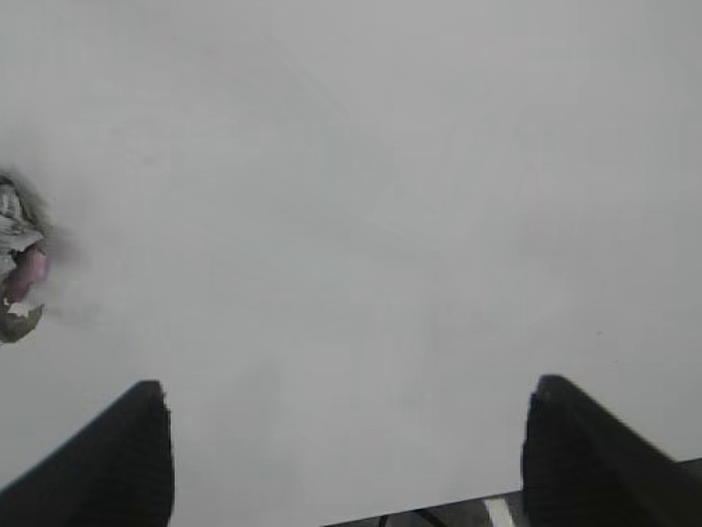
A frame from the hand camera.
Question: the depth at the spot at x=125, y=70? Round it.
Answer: Close to 28 centimeters.

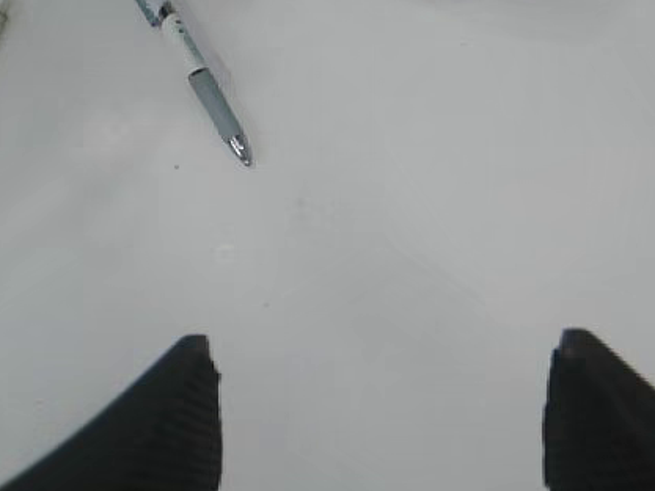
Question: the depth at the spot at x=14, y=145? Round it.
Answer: Close to 41 centimeters.

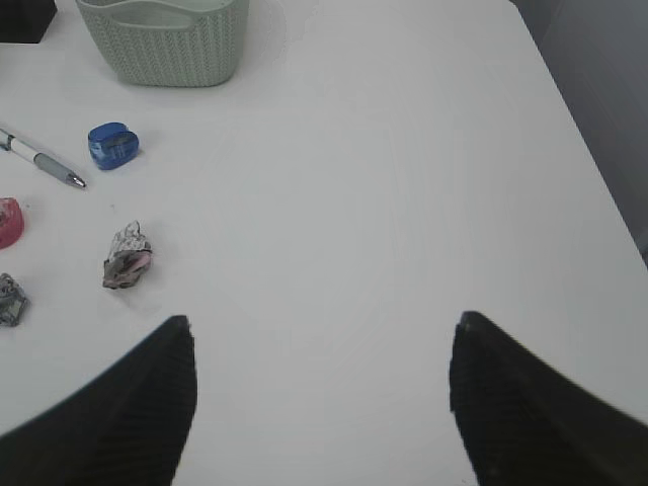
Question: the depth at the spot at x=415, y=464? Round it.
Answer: Close to 31 centimeters.

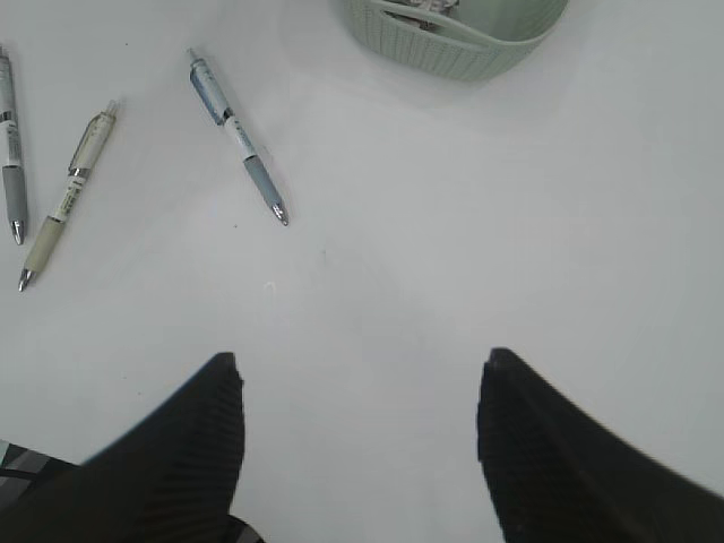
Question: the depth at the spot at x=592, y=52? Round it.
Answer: Close to 44 centimeters.

